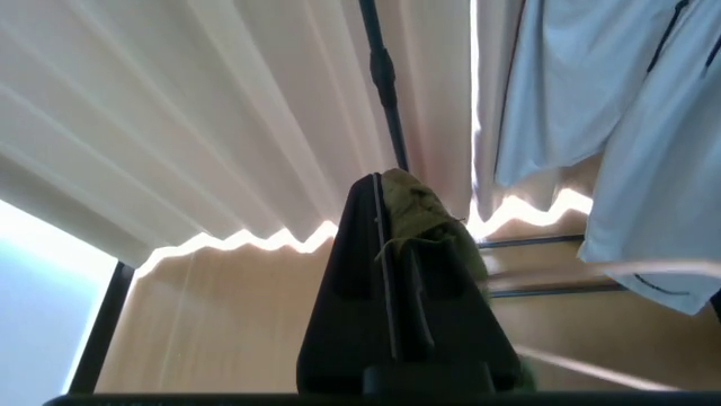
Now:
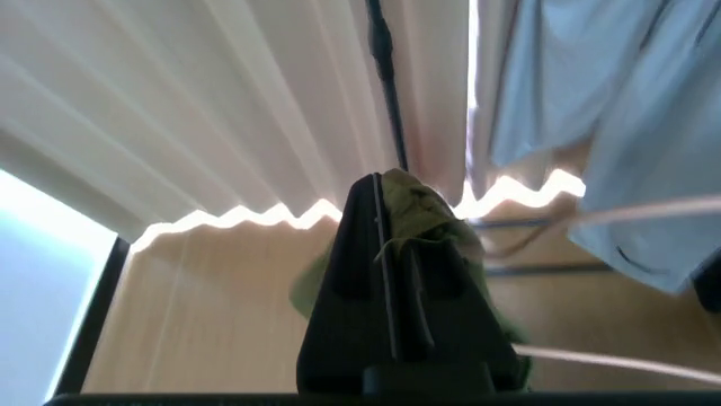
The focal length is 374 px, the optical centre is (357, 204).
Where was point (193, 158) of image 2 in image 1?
[195, 183]
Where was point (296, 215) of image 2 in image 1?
[300, 240]
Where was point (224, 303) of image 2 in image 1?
[228, 328]
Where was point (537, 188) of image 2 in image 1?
[546, 209]
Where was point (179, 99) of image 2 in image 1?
[181, 126]
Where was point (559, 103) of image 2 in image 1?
[564, 123]
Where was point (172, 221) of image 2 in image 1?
[177, 245]
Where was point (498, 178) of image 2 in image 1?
[505, 198]
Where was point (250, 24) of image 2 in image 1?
[251, 52]
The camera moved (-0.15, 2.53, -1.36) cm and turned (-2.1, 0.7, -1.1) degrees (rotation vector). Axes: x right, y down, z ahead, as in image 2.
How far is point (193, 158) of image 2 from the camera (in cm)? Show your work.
Same point in image 1: (195, 183)
Lens distortion: small
With the camera's turn undone = (195, 183) rotated by (2.1, -0.7, 1.1) degrees = (190, 166)
Shift in y = 166 − 158 = 8 px, too small to triangulate
Depth by eye ≈ 114.6 cm
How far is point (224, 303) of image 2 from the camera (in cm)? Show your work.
Same point in image 1: (228, 328)
Lens distortion: small
With the camera's turn undone = (228, 328) rotated by (2.1, -0.7, 1.1) degrees = (222, 311)
Shift in y = 311 − 303 = 8 px, too small to triangulate
Depth by eye ≈ 139.0 cm
